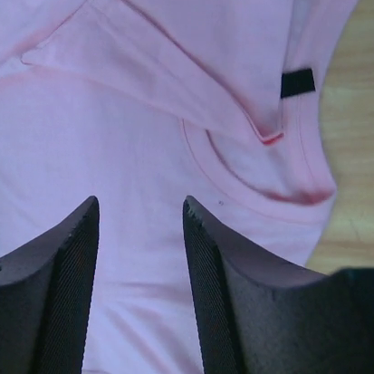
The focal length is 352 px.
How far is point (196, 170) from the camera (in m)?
0.263
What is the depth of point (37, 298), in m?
0.059
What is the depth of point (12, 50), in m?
0.269
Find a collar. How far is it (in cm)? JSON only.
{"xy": [256, 197], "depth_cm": 25.6}
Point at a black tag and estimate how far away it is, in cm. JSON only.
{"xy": [299, 83], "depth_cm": 22.8}
